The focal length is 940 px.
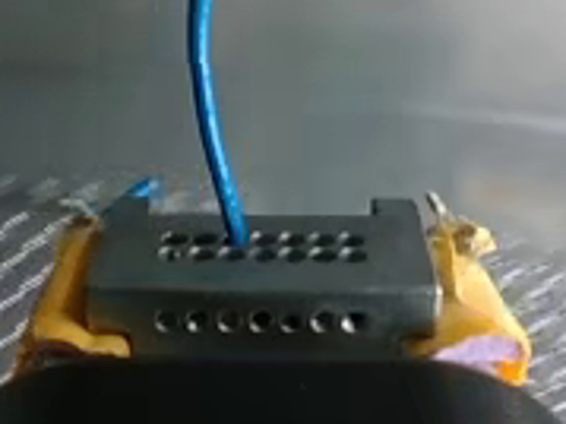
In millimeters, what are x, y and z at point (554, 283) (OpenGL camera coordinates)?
(128, -34, -451)

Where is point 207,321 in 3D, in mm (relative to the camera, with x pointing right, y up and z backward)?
(-9, -13, -114)

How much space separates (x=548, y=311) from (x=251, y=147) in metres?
0.16

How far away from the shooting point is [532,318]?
45.6 centimetres

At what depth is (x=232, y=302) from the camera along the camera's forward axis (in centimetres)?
11.2

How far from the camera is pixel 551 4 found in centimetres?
41.3

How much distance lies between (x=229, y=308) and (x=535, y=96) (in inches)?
13.38

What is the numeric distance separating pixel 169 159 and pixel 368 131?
93mm

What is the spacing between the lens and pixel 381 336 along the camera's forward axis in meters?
0.11

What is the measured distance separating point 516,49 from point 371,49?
0.209ft

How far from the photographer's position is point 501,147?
432mm

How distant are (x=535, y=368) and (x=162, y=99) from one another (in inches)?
8.70

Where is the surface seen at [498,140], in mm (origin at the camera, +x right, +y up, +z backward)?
(97, 32, -431)

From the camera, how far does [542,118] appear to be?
42.8cm

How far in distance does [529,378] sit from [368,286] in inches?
14.83

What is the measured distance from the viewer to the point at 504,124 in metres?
0.43

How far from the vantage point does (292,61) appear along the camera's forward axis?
42.2 centimetres

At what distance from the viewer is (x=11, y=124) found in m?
0.43
